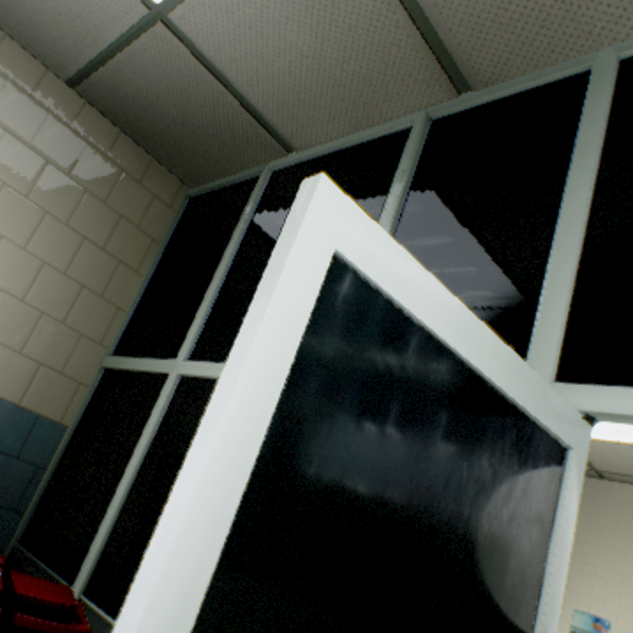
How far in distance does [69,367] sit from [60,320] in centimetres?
27

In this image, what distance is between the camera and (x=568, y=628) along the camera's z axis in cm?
587

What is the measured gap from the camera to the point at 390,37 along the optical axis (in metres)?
2.21

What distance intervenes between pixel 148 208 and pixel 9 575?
2432mm

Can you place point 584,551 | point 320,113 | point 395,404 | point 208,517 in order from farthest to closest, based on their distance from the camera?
point 584,551
point 320,113
point 395,404
point 208,517

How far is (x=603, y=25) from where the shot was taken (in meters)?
1.93

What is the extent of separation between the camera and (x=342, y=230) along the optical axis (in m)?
0.91

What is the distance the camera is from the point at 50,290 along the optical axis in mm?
3025

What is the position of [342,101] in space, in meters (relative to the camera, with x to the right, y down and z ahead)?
(0.11, -0.97, 2.58)

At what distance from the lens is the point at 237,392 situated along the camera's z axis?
755 mm

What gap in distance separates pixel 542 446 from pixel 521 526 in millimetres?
190

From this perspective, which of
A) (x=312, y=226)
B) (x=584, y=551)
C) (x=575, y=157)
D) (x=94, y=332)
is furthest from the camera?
(x=584, y=551)

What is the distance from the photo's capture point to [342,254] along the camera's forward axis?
0.91 m

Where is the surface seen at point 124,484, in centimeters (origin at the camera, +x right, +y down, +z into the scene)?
(-87, 75, 246)

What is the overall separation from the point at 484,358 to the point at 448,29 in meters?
1.47

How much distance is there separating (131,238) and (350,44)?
1789 millimetres

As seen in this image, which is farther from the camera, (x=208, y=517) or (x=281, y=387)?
(x=281, y=387)

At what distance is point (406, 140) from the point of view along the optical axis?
2.50 metres

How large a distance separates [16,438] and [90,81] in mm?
1965

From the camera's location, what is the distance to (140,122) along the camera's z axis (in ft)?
10.5

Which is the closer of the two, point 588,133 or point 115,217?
point 588,133

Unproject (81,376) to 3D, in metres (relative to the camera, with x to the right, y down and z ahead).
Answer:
(-1.36, 0.35, 3.14)

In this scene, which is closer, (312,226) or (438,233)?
(312,226)
